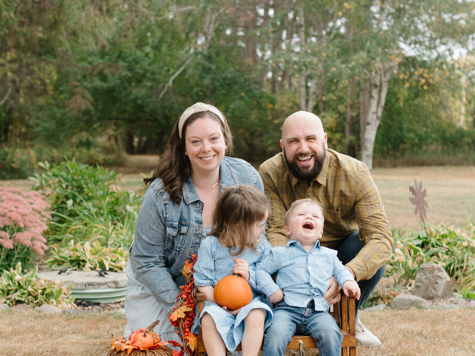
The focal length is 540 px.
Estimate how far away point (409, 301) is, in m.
4.477
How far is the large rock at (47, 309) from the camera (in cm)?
447.7
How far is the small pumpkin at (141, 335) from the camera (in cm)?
275.8
